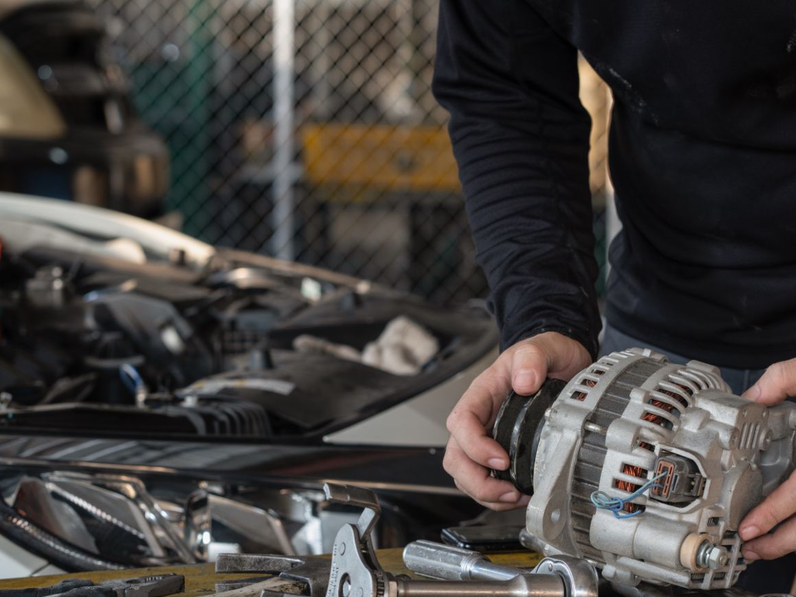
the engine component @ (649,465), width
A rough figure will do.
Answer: Roughly 13 centimeters.
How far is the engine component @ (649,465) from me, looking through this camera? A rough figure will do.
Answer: It's roughly 104 centimeters from the lens.
